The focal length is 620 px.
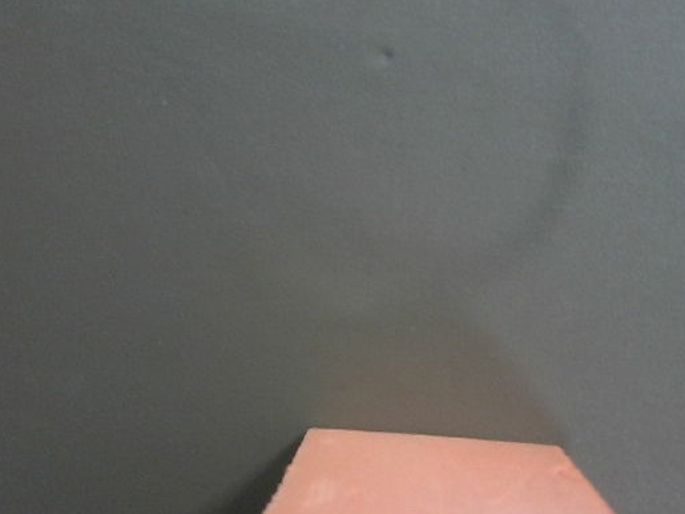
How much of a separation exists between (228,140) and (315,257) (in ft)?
0.119

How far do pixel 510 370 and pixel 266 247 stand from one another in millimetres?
68

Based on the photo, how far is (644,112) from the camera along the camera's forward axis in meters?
0.146

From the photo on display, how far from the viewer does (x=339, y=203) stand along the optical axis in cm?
15.4

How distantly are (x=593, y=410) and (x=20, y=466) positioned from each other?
148 millimetres

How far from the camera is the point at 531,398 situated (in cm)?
15.0

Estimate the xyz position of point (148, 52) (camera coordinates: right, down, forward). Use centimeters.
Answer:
(-4.8, -5.1, 15.7)

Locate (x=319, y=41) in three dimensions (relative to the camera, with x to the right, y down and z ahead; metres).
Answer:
(-0.005, -0.052, 0.153)

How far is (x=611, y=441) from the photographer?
148 mm

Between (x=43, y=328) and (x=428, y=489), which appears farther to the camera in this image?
(x=43, y=328)

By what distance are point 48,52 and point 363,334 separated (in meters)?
0.106

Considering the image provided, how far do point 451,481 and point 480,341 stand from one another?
0.128 ft

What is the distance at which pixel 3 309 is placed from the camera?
162 millimetres

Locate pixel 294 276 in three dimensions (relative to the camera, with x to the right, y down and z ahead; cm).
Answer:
(-1.2, 0.5, 15.5)

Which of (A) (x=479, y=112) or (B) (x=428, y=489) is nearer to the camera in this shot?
(B) (x=428, y=489)

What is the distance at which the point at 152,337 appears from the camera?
0.159 m

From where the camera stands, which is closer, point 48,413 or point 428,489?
point 428,489

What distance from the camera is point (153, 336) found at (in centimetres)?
15.9

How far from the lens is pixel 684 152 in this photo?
0.146m

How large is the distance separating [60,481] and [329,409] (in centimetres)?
7.3

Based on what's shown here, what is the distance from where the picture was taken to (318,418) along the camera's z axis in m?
0.155
